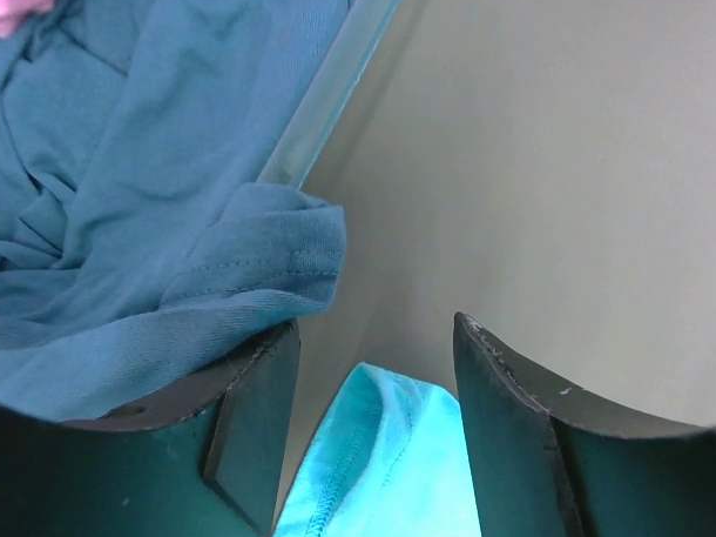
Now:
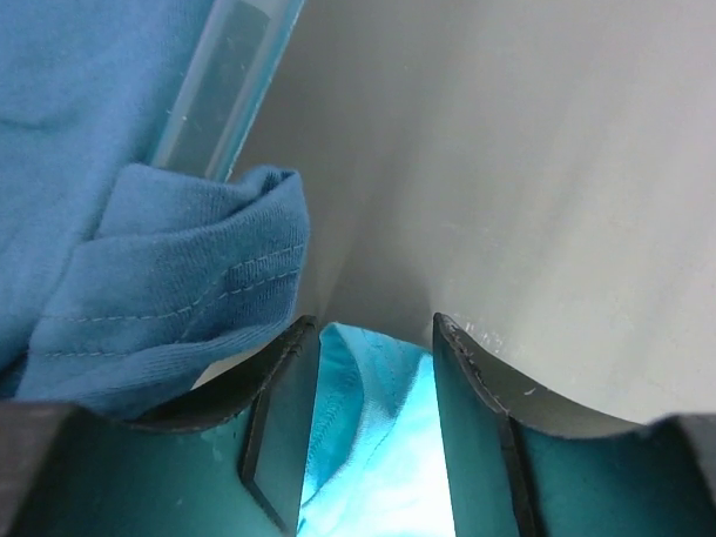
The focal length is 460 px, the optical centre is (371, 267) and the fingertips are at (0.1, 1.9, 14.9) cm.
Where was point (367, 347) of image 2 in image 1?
[388, 380]
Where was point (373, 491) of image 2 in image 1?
[393, 512]
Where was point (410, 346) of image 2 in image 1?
[426, 385]
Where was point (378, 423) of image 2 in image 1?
[395, 437]
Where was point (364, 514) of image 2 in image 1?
[383, 534]
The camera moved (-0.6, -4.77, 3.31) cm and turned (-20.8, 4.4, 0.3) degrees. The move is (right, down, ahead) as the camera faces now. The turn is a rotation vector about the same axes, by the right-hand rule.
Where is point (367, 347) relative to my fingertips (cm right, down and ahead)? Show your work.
In image 1: (388, 380)
Lens distortion: small
Corrected for the turn = (388, 380) rotated by (20.8, -4.4, -0.3) degrees = (352, 210)
Shift in y = 210 - 347 = -137 px
Pixels from centre = 210 - 267 = -57 px
Depth = (focal length · move down - pixels from centre · move ahead) / shift = (460 · (-4.77) - (-57) · 3.31) / (-137) = (-2194.2 - (-188.67)) / (-137) = -2005.53 / (-137) = 14.6 cm
Right of the camera = (x - centre x) · depth / focal length = (367 - 371) · 14.6 / 460 = -0.1 cm
Down from the camera = (y - centre y) · depth / focal length = (347 - 267) · 14.6 / 460 = 2.5 cm
Offset = (right, down, depth) - fingertips = (-0.1, 2.5, 14.6) - (0.1, 1.9, 14.9) = (-0.2, 0.6, -0.3) cm
If I closed now, would that point be between the fingertips? yes
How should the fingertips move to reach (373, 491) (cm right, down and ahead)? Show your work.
In image 1: (393, 512)
Lens distortion: small
Corrected for the turn = (393, 512) rotated by (20.8, -4.4, -0.3) degrees = (358, 325)
Shift in y = 325 - 491 = -166 px
Pixels from centre = 325 - 267 = 58 px
Depth = (focal length · move down - pixels from centre · move ahead) / shift = (460 · (-4.77) - 58 · 3.31) / (-166) = (-2194.2 - 191.98) / (-166) = -2386.18 / (-166) = 14.4 cm
Right of the camera = (x - centre x) · depth / focal length = (373 - 371) · 14.4 / 460 = 0.1 cm
Down from the camera = (y - centre y) · depth / focal length = (491 - 267) · 14.4 / 460 = 7.0 cm
Offset = (right, down, depth) - fingertips = (0.1, 7.0, 14.4) - (0.1, 1.9, 14.9) = (0.0, 5.1, -0.5) cm
If I closed now, would that point be between the fingertips? no
